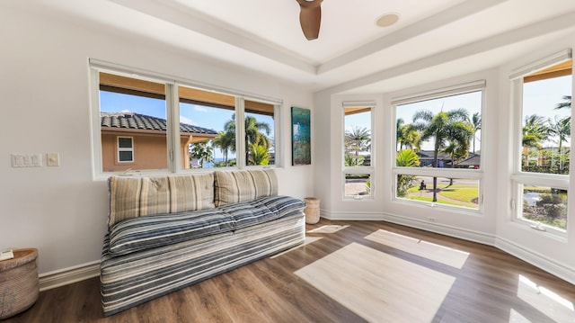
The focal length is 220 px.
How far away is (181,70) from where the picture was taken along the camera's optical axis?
2.67 m

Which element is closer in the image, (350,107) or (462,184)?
(462,184)

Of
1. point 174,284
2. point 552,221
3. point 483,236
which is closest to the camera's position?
point 174,284

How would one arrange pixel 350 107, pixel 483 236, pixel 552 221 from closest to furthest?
1. pixel 552 221
2. pixel 483 236
3. pixel 350 107

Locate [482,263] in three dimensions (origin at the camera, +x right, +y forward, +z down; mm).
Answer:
(2114, 2352, 1103)

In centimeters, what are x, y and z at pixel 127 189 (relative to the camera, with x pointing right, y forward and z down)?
(-157, 212, 27)

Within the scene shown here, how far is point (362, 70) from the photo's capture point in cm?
318

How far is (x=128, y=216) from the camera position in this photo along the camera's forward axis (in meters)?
2.09

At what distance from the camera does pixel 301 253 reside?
2666mm

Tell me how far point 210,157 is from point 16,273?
194 cm

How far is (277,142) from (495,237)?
332cm

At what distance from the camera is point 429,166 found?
346 cm

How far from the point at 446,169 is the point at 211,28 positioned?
368 cm

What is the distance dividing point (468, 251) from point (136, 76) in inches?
173

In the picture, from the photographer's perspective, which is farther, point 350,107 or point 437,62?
point 350,107

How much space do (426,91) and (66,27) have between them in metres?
4.42

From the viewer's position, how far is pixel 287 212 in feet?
9.15

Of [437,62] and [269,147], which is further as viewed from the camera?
[269,147]

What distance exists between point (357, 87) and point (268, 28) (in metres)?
1.82

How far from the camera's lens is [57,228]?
202cm

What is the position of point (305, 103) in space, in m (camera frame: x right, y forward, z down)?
(0.33, 4.13, -1.11)

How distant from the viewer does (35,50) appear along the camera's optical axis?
6.28 ft

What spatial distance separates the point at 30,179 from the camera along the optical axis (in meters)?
1.91
